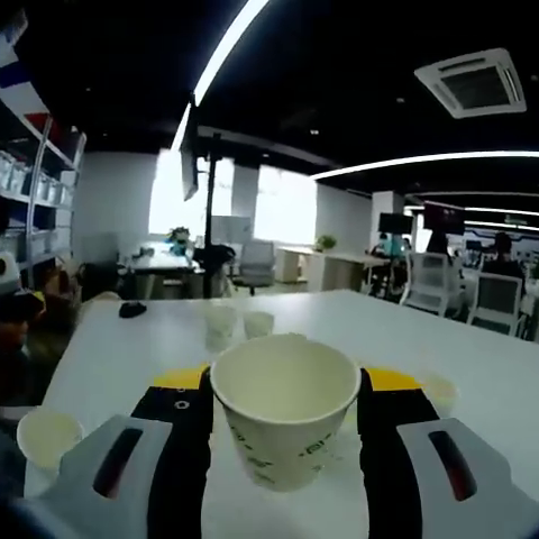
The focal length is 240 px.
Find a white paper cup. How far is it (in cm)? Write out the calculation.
Position in the image: (256, 320)
Endpoints: (244, 325), (273, 325)
Size in pixels = 273 - 244 = 29 px
True size ≈ 6.1 cm
Depth = focal length * true size / size in pixels = 240 * 6.1 / 29 = 50.5 cm
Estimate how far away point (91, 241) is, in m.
2.219
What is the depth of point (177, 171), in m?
4.539
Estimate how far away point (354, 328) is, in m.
0.683
